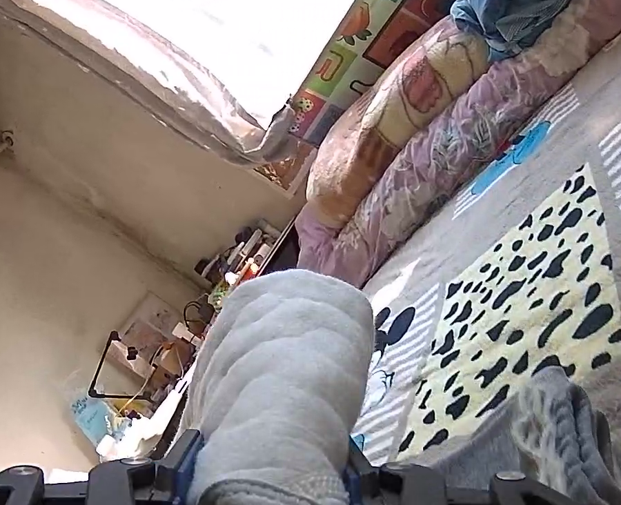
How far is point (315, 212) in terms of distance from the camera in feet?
4.158

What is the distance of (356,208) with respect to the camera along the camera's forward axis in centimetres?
116.7

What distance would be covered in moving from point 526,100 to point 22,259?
76.00 inches

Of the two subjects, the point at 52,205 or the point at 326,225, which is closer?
the point at 326,225

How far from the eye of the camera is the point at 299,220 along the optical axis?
5.114ft

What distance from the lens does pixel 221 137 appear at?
148.3cm

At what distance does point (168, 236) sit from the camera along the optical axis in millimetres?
2108

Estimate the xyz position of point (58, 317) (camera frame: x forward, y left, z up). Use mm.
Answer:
(1826, 982, -236)

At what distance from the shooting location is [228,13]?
4.877ft

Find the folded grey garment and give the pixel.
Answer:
(293, 366)

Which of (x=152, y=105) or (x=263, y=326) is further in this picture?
(x=152, y=105)

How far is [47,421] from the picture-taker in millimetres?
1562

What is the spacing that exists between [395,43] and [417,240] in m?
0.633

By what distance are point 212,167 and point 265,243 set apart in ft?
1.081

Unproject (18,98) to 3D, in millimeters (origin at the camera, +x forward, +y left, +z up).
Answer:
(1917, 1241, 712)

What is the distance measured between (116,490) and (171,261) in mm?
2196

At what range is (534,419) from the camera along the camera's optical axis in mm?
243

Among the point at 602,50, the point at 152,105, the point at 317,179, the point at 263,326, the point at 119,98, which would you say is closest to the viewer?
the point at 263,326
